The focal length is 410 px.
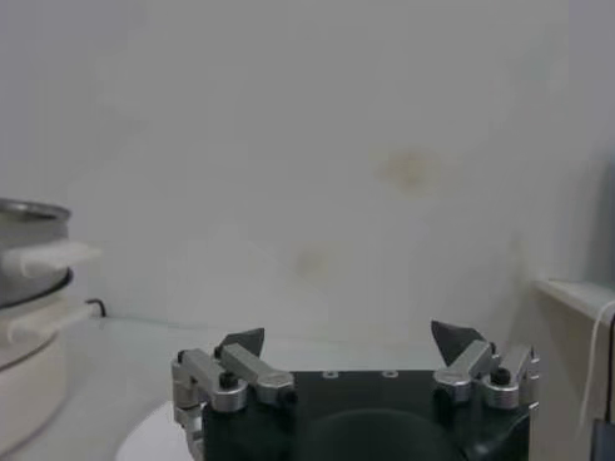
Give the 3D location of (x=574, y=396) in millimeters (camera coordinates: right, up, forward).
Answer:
(495, -307, 725)

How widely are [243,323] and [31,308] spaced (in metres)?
0.392

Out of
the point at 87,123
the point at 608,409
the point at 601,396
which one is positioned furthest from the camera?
the point at 87,123

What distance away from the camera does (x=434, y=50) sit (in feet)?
2.227

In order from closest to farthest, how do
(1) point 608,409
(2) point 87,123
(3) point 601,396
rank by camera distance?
(1) point 608,409 < (3) point 601,396 < (2) point 87,123

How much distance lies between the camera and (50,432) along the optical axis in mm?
438

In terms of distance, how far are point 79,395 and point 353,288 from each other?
429mm

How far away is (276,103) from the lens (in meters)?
0.706

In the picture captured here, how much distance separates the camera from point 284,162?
71.3 centimetres

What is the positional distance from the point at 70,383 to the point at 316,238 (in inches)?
16.11

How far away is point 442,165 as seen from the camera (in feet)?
2.281

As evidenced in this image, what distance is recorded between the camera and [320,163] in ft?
2.325

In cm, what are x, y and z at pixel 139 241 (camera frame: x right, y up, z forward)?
(-29.6, -1.9, 74.7)

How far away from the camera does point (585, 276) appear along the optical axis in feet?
2.304

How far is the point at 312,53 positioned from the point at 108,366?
0.574 m

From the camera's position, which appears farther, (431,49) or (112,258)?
(112,258)

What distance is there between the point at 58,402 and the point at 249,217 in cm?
37.9

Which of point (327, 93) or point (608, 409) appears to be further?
point (327, 93)

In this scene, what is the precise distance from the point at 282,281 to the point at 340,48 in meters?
0.407

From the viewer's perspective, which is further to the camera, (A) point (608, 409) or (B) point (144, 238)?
(B) point (144, 238)

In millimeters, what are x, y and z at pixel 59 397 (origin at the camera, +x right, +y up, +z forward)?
(-276, -187, 470)

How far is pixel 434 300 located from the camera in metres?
0.719

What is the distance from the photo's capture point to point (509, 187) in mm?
693
